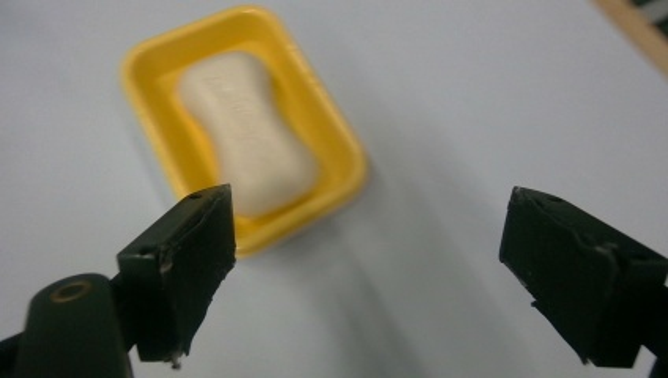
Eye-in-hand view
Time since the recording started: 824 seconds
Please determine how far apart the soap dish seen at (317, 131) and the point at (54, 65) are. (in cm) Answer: 17.3 cm
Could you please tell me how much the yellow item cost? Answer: I'm sorry, but I can't tell its price from a photo.
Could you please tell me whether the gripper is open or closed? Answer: The gripper is open.
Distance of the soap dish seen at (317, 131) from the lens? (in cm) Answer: 19.9 cm
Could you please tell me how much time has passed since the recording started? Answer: It has been 824 seconds since the recording started.
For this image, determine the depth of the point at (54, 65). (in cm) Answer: 21.4 cm
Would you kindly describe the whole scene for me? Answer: A shallow yellow dish holding a whitish bar that looks like soap sits on a pale, plain surface. Two dark gripper fingers reach in from the lower left and lower right, and a brownish edge shows in the top right corner. The image is somewhat blurry.
